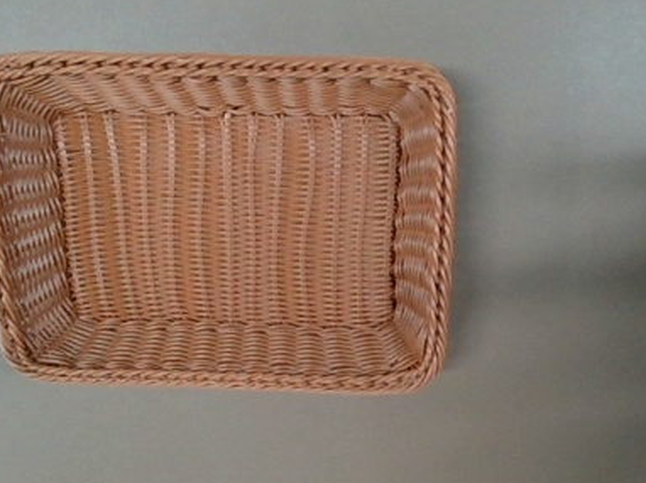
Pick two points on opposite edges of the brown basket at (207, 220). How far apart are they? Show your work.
Actual span ≈ 24.3 cm
Opposite edges: (208, 384), (215, 57)
Apparent span = √((215 − 208)² + (384 − 57)²) = 327 px
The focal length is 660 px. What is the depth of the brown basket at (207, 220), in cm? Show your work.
Distance from the camera = focal length × actual span / apparent span = 660 × 24.3 / 327 = 49.0 cm
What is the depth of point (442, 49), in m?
0.508
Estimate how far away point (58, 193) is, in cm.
53.1
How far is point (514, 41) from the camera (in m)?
0.505
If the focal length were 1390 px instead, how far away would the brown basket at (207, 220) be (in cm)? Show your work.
Distance from the camera = focal length × actual span / apparent span = 1390 × 24.3 / 327 = 103.3 cm
